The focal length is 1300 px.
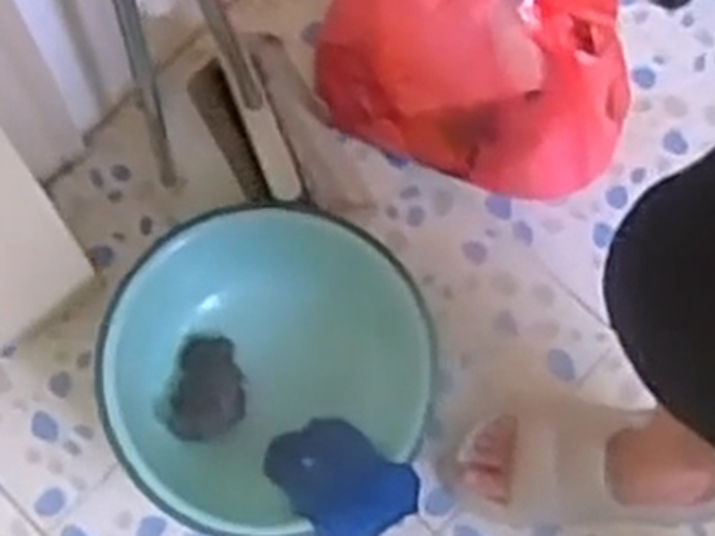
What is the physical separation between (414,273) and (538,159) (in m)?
0.186

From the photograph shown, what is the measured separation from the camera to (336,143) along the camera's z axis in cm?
149.0

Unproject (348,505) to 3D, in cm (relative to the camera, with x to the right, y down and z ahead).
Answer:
(-1.0, 25.3, 140.8)

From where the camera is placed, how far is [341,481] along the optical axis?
4.634 ft

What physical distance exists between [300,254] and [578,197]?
33.0 centimetres

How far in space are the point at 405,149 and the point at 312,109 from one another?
0.412 ft

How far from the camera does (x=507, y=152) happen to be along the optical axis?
138.4 cm

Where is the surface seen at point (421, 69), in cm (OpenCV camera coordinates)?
(6.5, -20.5, 134.7)

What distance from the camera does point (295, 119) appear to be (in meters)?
1.487

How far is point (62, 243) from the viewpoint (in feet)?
4.209

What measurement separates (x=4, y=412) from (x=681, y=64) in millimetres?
869

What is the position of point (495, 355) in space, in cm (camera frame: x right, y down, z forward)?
(14.9, 9.5, 144.1)

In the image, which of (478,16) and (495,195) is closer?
(478,16)

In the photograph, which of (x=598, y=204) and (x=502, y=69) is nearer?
(x=502, y=69)

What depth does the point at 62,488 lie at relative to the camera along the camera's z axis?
142.1cm

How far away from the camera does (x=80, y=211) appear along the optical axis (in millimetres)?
1527

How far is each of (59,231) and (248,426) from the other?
12.37 inches

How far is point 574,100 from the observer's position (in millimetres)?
1368

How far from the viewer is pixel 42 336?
1429 mm

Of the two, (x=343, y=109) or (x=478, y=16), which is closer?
(x=478, y=16)

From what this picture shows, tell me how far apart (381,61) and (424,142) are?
100mm
